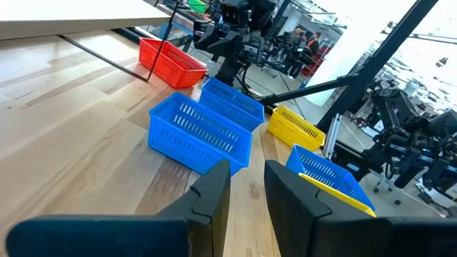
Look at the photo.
is the yellow basket at (294, 130) left or right of the blue basket at (224, 103) in this picture?
(A) right
(B) left
-> (A) right
Versus the yellow basket at (294, 130), is the red basket at (178, 68) further right or further left in the image?
(A) right
(B) left
-> (B) left
which way does the red basket at (178, 68) move in the image to get to the yellow basket at (294, 130), up or down?
(A) up
(B) down
-> (B) down
